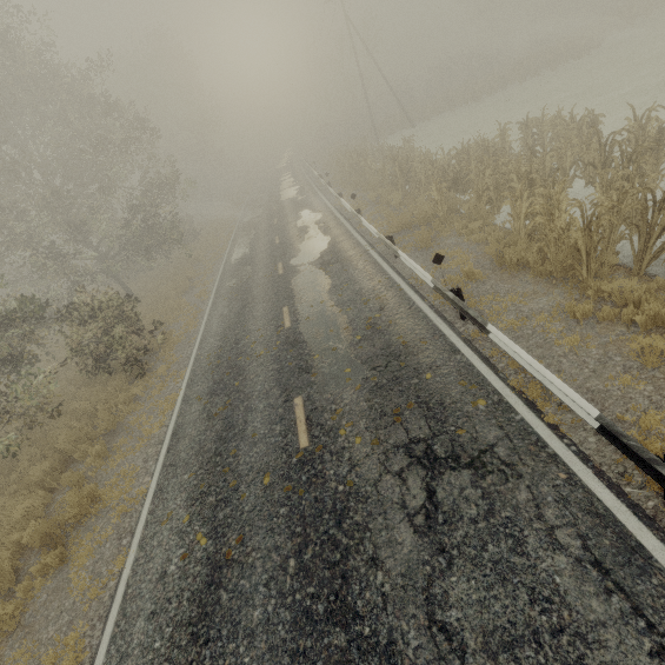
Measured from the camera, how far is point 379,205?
1909cm

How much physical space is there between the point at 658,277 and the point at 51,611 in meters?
12.9

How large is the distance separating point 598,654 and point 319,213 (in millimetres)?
21575

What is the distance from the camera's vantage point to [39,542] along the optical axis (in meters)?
7.52

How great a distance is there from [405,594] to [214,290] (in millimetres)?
16304

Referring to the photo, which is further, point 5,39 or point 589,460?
point 5,39

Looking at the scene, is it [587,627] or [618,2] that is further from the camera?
[618,2]

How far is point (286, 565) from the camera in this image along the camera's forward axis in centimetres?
530

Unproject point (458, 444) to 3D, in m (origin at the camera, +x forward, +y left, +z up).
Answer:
(5.92, -1.94, -1.74)

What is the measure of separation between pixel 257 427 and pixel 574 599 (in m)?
5.89

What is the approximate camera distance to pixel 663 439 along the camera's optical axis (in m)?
5.07

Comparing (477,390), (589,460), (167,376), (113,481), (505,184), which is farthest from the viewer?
(505,184)

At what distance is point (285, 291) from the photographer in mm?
14040

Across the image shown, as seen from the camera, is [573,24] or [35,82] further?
[573,24]

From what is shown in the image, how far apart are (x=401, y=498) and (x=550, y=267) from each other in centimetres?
620

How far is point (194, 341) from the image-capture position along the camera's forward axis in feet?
46.7

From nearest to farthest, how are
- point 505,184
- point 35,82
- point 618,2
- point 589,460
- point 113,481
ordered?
point 589,460, point 113,481, point 505,184, point 35,82, point 618,2

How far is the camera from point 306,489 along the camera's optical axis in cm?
625

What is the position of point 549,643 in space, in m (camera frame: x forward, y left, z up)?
(3.72, -2.09, -3.01)

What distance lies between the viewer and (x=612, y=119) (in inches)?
690

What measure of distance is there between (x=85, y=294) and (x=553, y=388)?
14152 millimetres
